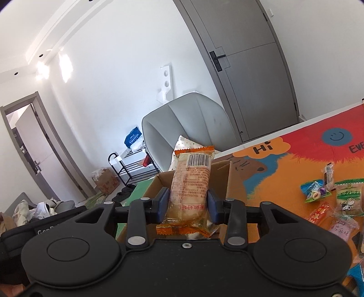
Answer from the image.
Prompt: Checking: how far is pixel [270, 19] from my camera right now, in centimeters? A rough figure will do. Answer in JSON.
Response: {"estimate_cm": 121}

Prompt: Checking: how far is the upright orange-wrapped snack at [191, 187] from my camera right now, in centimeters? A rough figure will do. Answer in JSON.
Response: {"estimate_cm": 14}

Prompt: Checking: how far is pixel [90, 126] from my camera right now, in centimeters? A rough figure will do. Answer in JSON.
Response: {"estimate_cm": 214}

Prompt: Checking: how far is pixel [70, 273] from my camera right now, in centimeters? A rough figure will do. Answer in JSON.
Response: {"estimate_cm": 3}

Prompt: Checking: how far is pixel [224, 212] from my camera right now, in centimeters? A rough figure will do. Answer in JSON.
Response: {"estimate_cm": 9}

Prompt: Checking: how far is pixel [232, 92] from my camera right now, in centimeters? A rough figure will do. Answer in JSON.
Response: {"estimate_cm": 170}

